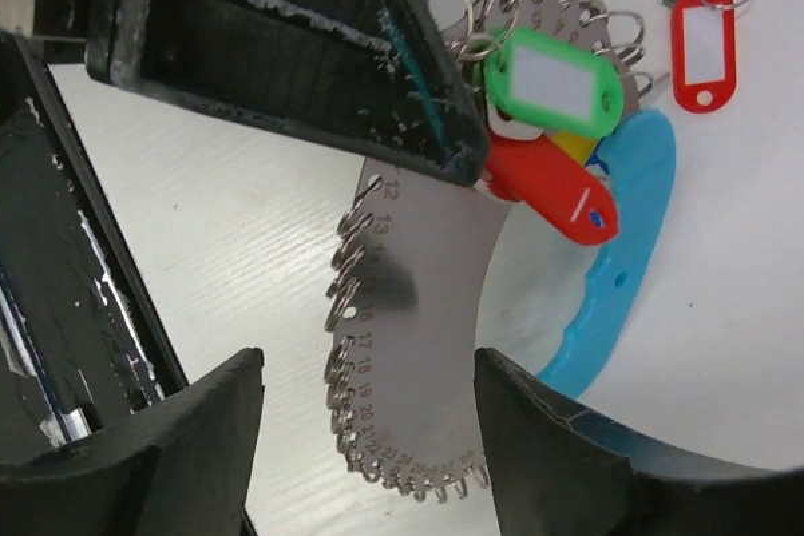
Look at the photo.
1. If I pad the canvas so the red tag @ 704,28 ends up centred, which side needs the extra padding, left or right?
right
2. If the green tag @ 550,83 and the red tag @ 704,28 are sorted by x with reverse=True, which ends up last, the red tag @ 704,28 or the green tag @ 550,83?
the green tag
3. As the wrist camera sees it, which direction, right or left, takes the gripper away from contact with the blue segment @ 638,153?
left
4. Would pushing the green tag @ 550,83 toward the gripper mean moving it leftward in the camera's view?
yes
